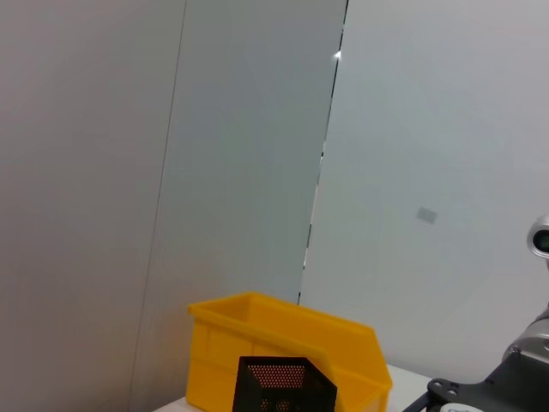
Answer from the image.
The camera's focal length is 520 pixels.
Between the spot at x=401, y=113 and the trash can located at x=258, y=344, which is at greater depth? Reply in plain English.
Of the pair the spot at x=401, y=113 and the trash can located at x=258, y=344, the one farther out is the spot at x=401, y=113.
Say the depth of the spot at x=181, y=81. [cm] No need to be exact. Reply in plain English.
The distance between the lens and the spot at x=181, y=81 is 61 cm.
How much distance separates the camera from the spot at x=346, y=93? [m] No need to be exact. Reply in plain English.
The distance between the lens and the spot at x=346, y=93 is 0.93 m.
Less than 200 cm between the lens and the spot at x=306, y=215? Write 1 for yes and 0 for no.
1
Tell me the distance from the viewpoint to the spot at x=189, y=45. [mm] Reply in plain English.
The range from the camera to the spot at x=189, y=45 is 608 mm.
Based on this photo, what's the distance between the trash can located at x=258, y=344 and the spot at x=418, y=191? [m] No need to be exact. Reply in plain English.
The Euclidean distance from the trash can located at x=258, y=344 to the spot at x=418, y=191 measures 0.45 m.
